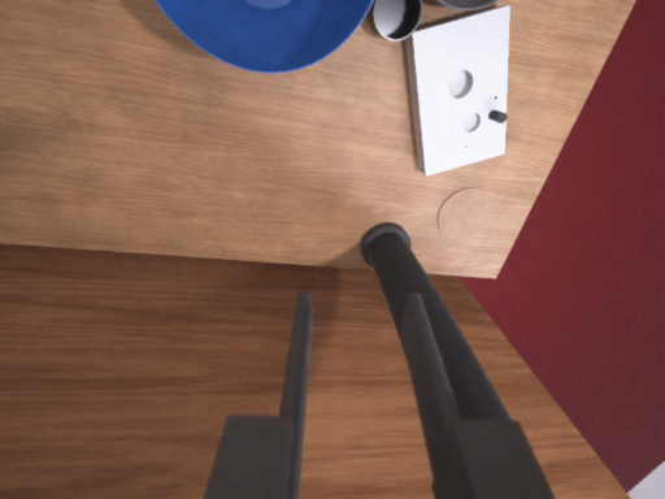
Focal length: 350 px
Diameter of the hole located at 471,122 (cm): 2.8 cm
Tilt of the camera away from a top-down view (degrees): 32 degrees
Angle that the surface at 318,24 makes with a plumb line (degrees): 32 degrees
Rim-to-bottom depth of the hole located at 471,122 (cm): 1.1 cm
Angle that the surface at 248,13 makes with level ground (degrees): 46 degrees
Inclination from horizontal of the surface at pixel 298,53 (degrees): 69 degrees
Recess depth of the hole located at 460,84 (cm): 1.8 cm
